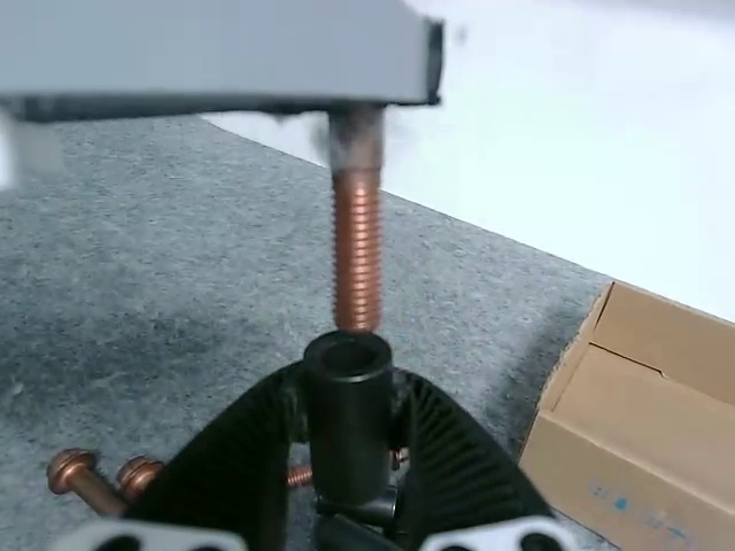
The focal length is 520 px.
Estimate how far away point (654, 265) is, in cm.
43.0
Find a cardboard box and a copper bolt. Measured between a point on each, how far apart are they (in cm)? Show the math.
Cardboard box: pixel (657, 439), depth ≈ 29.0 cm
Copper bolt: pixel (70, 471), depth ≈ 21.7 cm
Offset in the image plane ≈ 28.5 cm
Depth offset = 29.0 - 21.7 = 7.3 cm
Total distance = √(offset in the image plane² + depth offset²) = √(28.5² + 7.3²) = 29.4 cm
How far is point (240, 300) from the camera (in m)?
0.352
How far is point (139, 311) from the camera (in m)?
0.328
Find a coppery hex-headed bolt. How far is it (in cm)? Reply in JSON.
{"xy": [141, 470], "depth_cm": 22.3}
